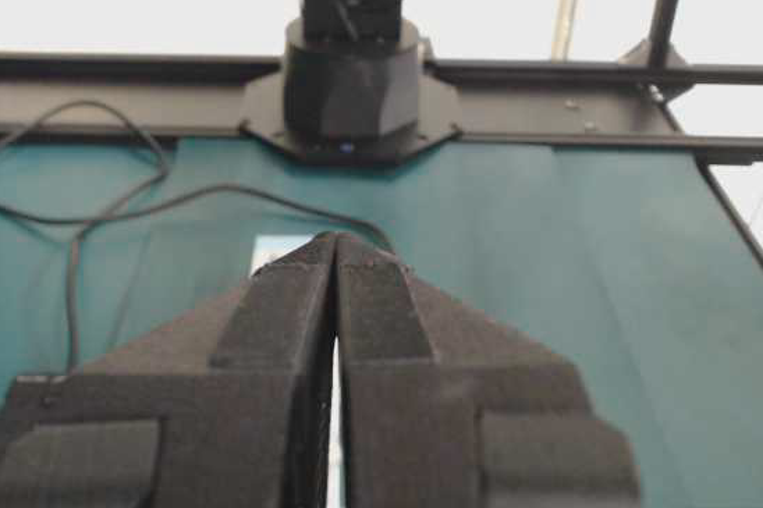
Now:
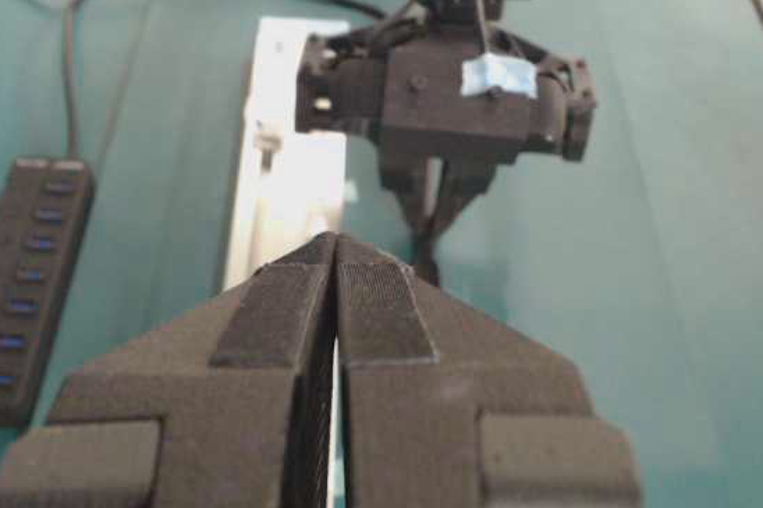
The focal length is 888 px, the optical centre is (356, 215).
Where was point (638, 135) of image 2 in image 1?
[627, 331]
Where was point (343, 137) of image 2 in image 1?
hidden
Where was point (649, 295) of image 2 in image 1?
[656, 485]
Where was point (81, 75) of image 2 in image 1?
[84, 298]
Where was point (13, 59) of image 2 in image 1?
[19, 285]
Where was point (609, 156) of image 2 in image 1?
[601, 351]
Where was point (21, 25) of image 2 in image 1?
[28, 255]
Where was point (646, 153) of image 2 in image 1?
[637, 347]
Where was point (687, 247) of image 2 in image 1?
[688, 435]
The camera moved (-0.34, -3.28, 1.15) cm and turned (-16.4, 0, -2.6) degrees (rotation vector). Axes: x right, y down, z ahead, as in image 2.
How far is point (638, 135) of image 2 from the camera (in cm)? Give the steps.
Same point in image 1: (627, 331)
Lens distortion: small
Without the rotation = (627, 331) rotated by (16.4, 0, 2.6) degrees = (628, 87)
Disparity in y = 87 − 135 = -48 px
Pixels from centre = 87 − 215 = -128 px
Depth = (focal length × move down − pixels from centre × move ahead) ÷ disparity = (888 × (-3.28) − (-128) × 1.15) ÷ (-48) = (-2912.64 − (-147.2)) ÷ (-48) = -2765.44 ÷ (-48) = 57.6 cm
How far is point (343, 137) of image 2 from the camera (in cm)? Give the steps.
Same point in image 1: hidden, so can't triangulate
Depth by eye ≈ 54.3 cm
